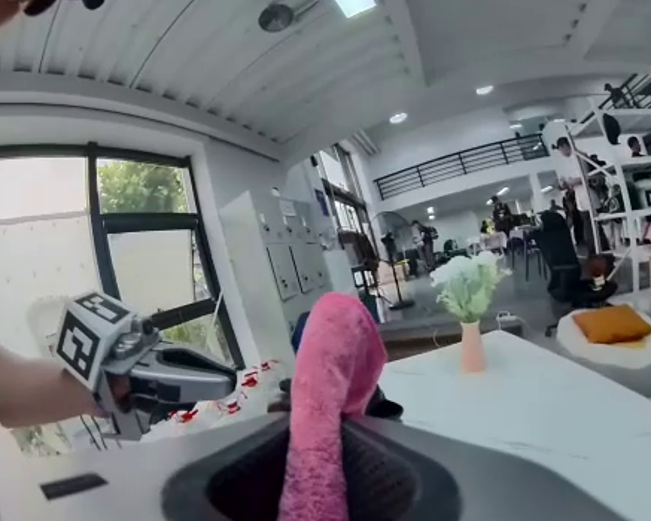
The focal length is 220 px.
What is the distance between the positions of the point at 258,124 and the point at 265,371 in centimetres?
263.7

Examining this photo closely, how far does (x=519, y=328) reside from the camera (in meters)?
1.637

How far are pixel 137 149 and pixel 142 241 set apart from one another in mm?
869

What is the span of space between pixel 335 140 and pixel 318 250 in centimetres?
140.6

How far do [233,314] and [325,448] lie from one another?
2.094 metres

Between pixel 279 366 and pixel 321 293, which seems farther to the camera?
pixel 321 293

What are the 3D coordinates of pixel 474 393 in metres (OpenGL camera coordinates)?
(0.332, -0.278, -0.386)

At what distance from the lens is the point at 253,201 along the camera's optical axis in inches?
67.65

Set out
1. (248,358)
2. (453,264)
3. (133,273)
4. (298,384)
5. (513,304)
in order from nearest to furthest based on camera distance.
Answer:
1. (298,384)
2. (453,264)
3. (133,273)
4. (248,358)
5. (513,304)

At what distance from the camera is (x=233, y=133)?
7.252ft

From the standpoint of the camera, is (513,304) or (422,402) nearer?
(422,402)

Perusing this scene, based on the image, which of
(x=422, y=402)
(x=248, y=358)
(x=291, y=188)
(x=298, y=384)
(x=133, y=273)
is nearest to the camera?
(x=298, y=384)

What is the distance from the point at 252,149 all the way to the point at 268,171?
0.353 meters

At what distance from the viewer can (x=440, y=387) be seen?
447 mm

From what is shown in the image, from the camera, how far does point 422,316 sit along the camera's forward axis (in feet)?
8.715

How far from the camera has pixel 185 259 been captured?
77.78 inches

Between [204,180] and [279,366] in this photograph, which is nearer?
[279,366]

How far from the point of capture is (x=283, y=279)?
1775 millimetres

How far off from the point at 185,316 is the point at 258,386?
3.026ft

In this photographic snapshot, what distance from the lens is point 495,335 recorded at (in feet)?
1.998

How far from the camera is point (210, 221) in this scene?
1.955 meters

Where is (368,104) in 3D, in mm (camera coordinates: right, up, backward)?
(496, 1791, -2368)

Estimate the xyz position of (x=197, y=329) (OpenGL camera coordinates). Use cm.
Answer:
(-124.0, -63.9, -189.7)
